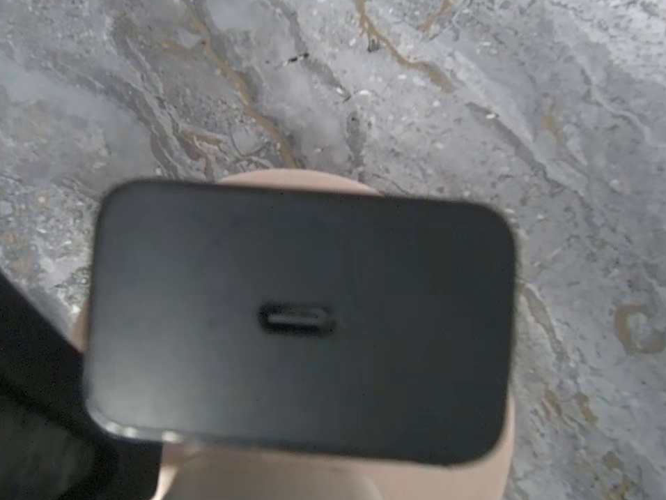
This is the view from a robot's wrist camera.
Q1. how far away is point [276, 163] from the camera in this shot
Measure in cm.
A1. 13.9

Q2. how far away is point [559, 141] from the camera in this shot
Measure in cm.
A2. 14.5

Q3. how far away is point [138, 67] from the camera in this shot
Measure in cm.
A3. 14.0

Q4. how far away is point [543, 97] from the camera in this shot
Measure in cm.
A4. 14.6

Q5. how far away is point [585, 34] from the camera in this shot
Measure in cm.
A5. 14.9

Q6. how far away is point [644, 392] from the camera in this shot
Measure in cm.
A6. 13.7

